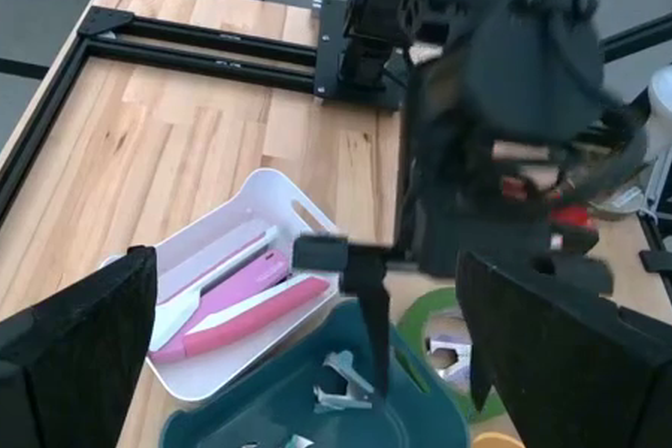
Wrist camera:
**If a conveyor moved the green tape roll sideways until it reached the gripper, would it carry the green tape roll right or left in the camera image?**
left

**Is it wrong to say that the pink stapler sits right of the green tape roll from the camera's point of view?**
yes

